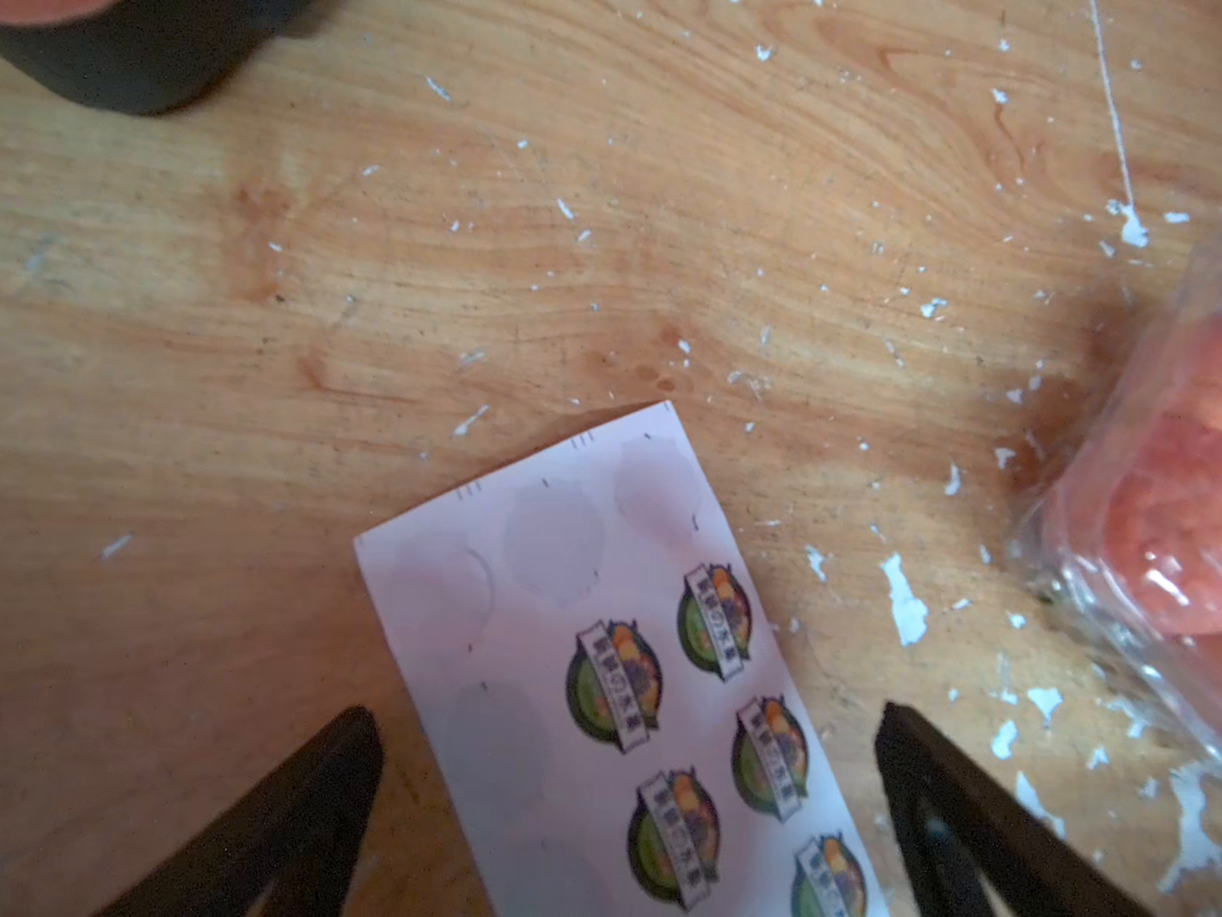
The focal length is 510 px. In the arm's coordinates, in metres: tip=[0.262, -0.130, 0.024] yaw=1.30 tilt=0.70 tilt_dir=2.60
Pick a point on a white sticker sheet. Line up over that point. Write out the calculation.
White sticker sheet: pixel (578, 604)
Spot straight below the gripper: (610, 715)
Gap right in the image: about -0.008 m
Gap up in the image: about 0.021 m
Image right, in the arm's axes = (cos(yaw), sin(yaw)) = (cos(1.30), sin(1.30)) = (0.267, 0.964)
Image up, in the arm's axes = (-sin(yaw), cos(yaw)) = (-0.964, 0.267)
Move = gap right * image right + gap up * image up = -0.008 * (0.267, 0.964) + 0.021 * (-0.964, 0.267) = (-0.022, -0.002) m
Target = tip + move = (0.262, -0.130) + (-0.022, -0.002) = (0.240, -0.132) m
Length of the move = sqrt((-0.022)^2 + (-0.002)^2) = 0.022 m
Lined up already (within 0.02 m)? 0.022 >= 0.02, so no
